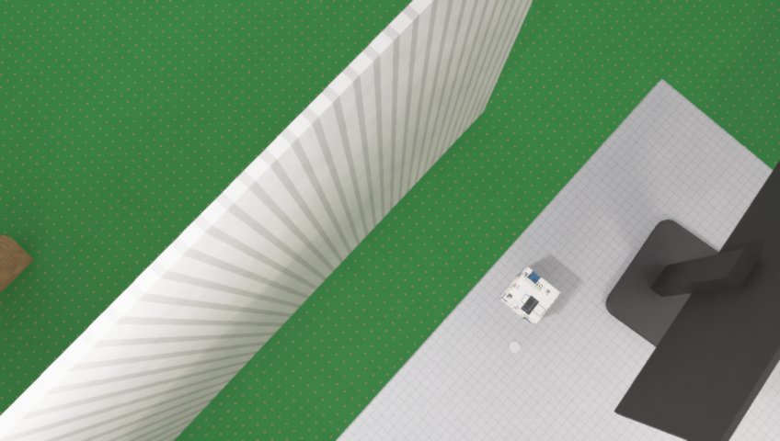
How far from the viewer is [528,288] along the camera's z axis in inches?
44.82

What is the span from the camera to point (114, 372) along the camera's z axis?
936 mm

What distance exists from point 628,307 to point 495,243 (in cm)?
88.9

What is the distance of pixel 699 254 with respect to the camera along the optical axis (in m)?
1.205

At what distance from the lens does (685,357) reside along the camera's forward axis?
0.938m

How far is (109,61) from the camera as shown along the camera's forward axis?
2.167 meters

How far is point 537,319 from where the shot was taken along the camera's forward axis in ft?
3.705

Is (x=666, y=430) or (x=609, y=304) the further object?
(x=609, y=304)

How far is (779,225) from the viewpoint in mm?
948

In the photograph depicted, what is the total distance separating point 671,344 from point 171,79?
1785 millimetres

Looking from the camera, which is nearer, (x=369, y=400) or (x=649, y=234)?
(x=649, y=234)

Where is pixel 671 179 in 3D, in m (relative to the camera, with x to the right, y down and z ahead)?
(0.550, -0.080, 1.239)

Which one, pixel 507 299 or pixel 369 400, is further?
pixel 369 400

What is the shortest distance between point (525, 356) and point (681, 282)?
11.90 inches

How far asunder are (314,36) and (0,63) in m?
1.071

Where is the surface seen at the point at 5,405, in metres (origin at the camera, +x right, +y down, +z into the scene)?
(-1.198, 0.577, 1.977)

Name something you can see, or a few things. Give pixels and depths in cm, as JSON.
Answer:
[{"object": "monitor", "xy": [709, 327], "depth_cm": 93.3}]

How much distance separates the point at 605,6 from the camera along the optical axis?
2.206 meters
